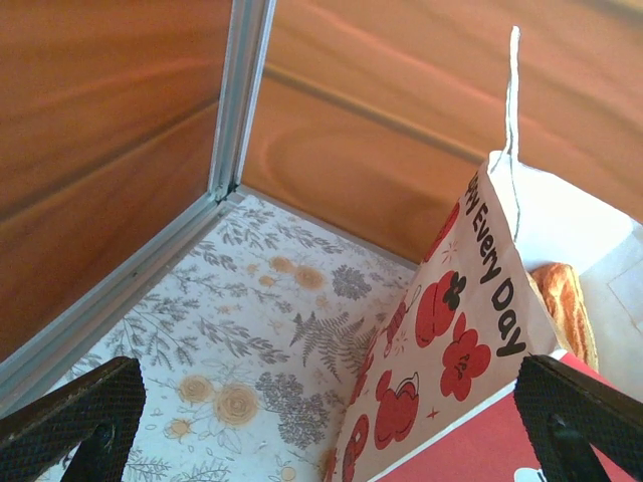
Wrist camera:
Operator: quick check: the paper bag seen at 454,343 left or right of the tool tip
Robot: Right.
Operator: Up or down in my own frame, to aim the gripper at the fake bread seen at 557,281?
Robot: Down.
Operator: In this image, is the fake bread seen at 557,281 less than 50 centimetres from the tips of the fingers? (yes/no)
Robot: Yes.
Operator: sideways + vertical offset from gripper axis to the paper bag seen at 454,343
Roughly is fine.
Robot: Right 7 centimetres, then down 8 centimetres.
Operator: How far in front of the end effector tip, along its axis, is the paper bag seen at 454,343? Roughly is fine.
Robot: 10 centimetres.
